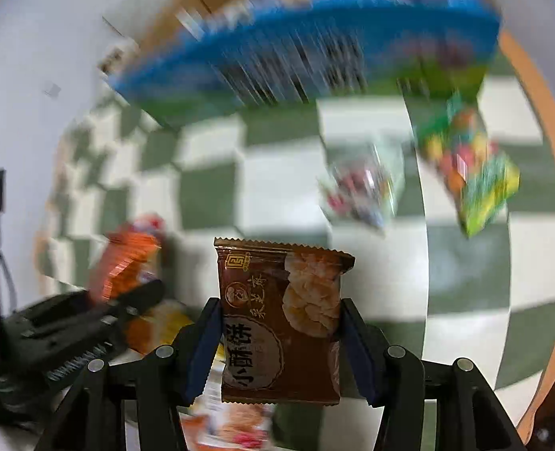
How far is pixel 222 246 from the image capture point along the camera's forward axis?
11.1 cm

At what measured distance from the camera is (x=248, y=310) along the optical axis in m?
0.106

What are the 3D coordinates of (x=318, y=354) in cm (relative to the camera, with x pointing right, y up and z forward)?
(1.9, -5.9, 10.2)

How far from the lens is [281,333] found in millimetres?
104

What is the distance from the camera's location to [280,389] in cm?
9.9

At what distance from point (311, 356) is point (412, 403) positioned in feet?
0.196

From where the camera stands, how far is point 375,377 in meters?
0.065

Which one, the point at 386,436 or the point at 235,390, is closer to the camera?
the point at 386,436

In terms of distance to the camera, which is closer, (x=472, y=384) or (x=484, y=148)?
(x=472, y=384)

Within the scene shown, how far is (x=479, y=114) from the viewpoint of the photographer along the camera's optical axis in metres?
0.147

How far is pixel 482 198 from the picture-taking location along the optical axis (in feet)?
0.475

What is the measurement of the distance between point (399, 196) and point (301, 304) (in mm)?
128

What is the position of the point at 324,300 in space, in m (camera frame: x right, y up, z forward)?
(0.021, -0.034, 0.107)

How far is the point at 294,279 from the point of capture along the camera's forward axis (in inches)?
4.26

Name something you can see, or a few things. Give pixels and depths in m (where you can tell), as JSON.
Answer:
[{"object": "brown biscuit packet", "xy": [277, 284], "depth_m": 0.108}, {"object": "white packet", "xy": [361, 184]}]

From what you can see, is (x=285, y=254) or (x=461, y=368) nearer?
(x=461, y=368)

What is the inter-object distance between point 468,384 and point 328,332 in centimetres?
6.8

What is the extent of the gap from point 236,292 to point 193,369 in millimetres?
42
